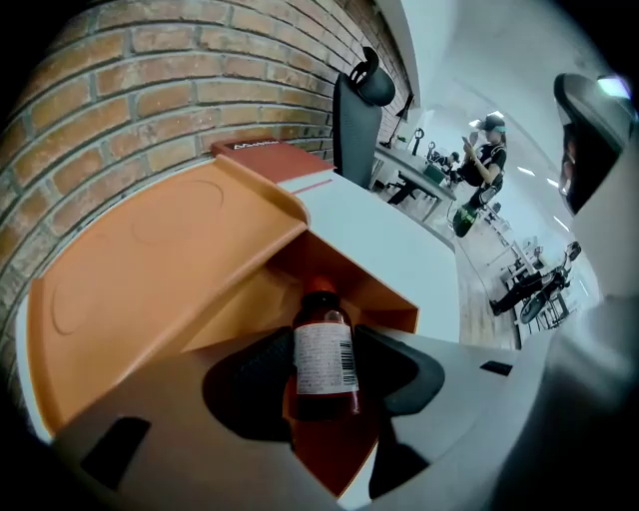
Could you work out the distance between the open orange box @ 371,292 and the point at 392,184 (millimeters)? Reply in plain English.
My estimate is 2670mm.

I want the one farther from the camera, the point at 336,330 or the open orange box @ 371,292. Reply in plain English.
It would be the open orange box @ 371,292.

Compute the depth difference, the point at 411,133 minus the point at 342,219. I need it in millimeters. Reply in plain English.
Roughly 1318mm farther from the camera.

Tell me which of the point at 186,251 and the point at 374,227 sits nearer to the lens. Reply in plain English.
Should be the point at 186,251.

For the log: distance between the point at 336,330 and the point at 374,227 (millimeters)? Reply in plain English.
Looks like 215mm.

